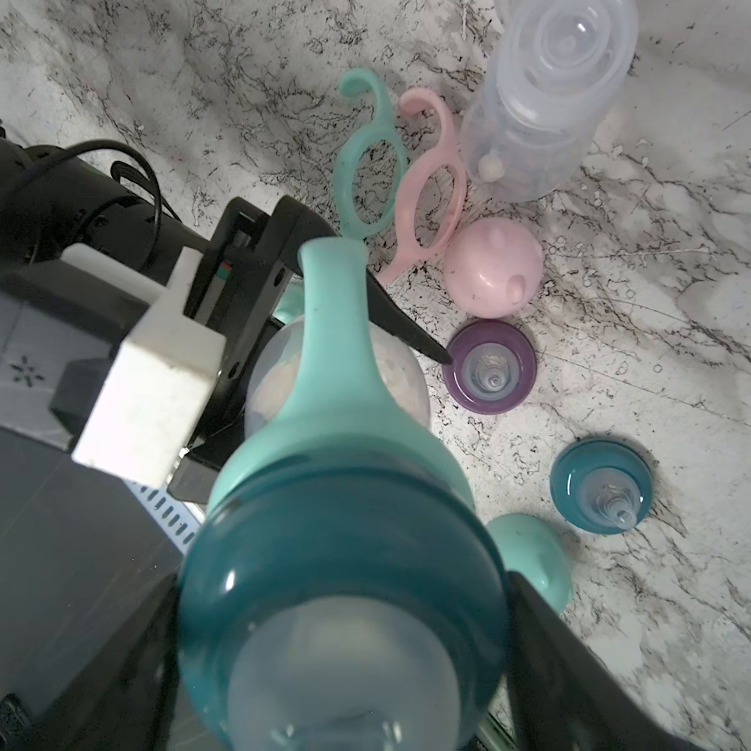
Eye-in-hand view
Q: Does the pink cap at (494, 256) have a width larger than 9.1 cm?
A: No.
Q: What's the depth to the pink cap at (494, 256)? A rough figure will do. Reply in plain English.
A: Around 27 cm.
